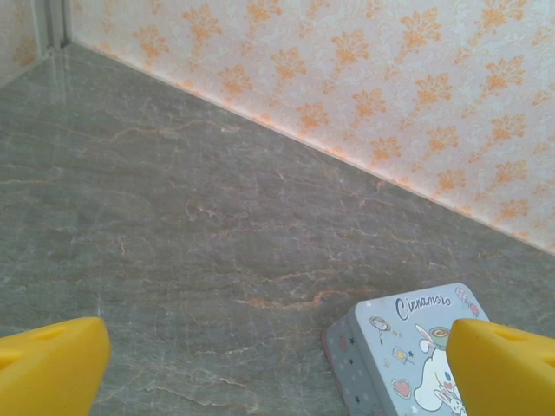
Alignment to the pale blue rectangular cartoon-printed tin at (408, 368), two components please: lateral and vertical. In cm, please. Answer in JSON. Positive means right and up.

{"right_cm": 11.6, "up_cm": -18.7}

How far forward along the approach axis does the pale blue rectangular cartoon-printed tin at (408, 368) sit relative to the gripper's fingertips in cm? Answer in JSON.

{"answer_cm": 14.1}

